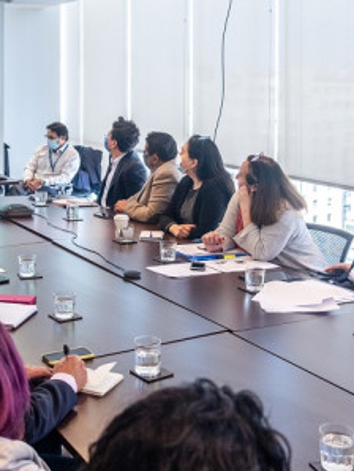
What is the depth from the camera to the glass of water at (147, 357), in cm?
205.9
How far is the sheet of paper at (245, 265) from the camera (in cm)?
339.8
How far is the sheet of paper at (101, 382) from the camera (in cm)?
200.9
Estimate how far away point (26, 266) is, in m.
3.221
